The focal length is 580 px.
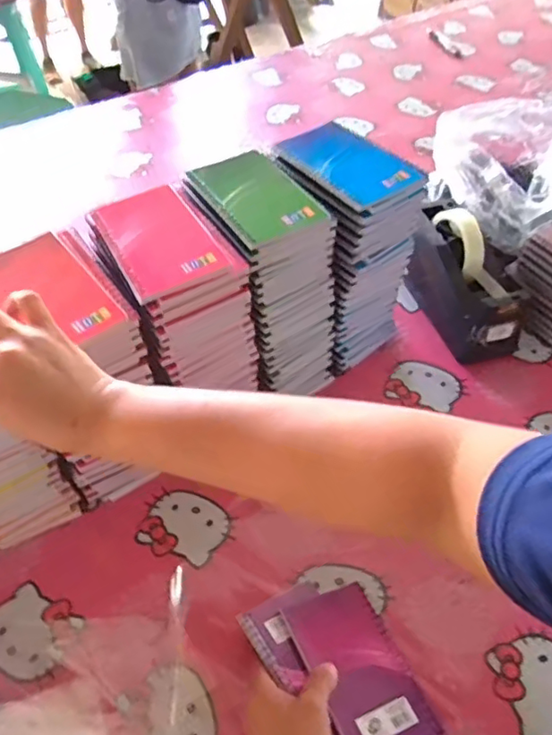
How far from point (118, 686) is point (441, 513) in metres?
0.33

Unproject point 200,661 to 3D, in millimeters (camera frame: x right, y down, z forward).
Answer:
(-65, 250, 483)

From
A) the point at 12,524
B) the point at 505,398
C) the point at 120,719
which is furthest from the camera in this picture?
the point at 505,398

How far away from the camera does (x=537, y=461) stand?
274mm

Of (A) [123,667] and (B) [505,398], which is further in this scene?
(B) [505,398]

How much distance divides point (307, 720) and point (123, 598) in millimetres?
196

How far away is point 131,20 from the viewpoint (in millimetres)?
1607

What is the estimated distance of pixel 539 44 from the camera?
134.9cm

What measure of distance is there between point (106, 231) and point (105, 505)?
0.893ft

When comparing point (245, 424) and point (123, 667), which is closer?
point (245, 424)

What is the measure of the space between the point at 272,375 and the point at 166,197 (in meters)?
0.21

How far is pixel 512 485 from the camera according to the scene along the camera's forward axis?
0.890 ft

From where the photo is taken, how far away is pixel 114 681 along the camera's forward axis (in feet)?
1.53

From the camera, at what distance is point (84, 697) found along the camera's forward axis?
0.46m

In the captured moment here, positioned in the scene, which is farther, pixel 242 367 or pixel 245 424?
pixel 242 367

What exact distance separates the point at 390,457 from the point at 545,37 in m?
1.40

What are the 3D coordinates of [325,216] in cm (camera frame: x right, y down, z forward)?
(4.2, -13.2, 51.5)

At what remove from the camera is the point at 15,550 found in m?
0.54

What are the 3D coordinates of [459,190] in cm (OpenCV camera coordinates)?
(23.2, -22.6, 76.1)

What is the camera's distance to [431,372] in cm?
69.8

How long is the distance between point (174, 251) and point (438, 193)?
1.497 feet

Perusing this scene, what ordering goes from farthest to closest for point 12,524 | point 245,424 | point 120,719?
point 12,524
point 120,719
point 245,424

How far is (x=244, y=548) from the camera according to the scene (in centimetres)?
55.4
